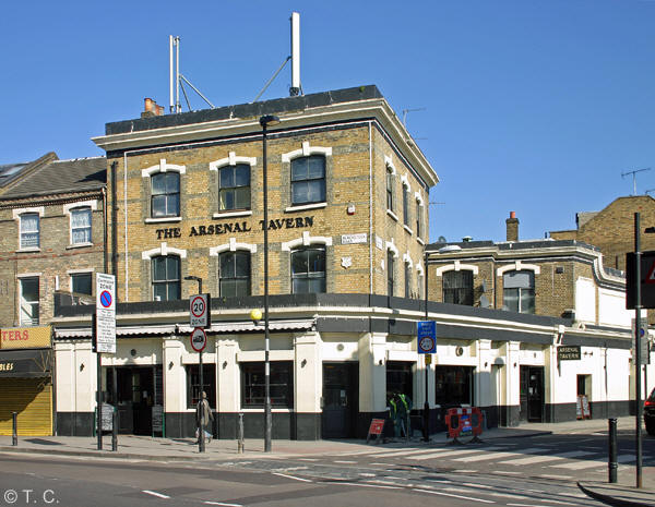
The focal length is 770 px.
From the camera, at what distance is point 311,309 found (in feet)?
79.6

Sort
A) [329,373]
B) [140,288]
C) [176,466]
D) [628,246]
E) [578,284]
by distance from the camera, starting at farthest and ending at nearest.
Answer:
[628,246], [578,284], [140,288], [329,373], [176,466]

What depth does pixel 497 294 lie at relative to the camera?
39.2 m

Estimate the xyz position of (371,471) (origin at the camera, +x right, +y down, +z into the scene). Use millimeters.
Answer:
(935, 4615, 16266)

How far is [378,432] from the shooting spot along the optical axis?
23.0m

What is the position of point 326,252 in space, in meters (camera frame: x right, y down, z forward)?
(-0.02, -0.04, 26.89)

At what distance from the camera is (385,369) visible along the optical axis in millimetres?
25234

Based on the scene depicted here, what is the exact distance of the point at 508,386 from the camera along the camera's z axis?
31.9m

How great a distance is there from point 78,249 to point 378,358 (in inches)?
525

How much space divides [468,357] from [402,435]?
231 inches

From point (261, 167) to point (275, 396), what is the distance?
27.5 feet

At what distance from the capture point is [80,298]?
95.5 feet

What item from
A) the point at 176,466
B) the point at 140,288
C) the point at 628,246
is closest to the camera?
the point at 176,466

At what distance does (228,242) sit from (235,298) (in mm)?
3420

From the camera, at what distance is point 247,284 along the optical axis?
28109 millimetres

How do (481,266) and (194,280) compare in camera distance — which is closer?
(194,280)

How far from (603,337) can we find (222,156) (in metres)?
22.1

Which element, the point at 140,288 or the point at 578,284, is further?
the point at 578,284

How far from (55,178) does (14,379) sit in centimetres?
925

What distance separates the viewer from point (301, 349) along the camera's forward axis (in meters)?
24.3

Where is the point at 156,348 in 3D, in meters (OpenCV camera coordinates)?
(-5.95, 3.31, 26.80)

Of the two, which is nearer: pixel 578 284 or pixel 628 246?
pixel 578 284

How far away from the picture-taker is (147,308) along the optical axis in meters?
26.7
